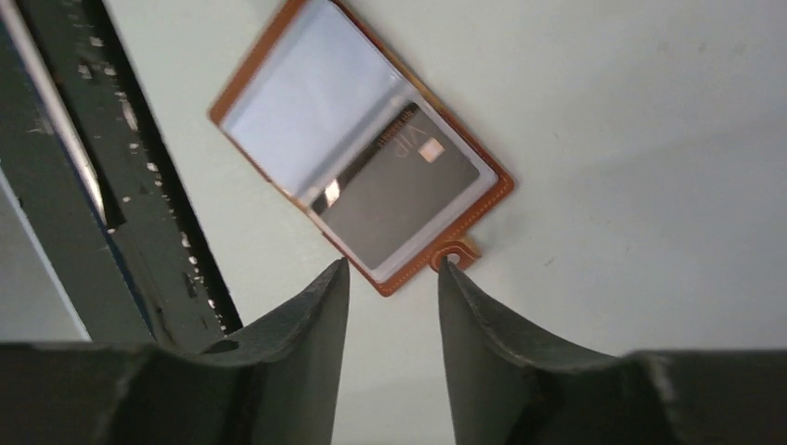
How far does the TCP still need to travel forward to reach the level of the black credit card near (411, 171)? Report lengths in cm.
Along the tool axis, the black credit card near (411, 171) sits beyond the tool tip by 7.7 cm.
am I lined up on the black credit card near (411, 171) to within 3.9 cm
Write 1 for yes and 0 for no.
1
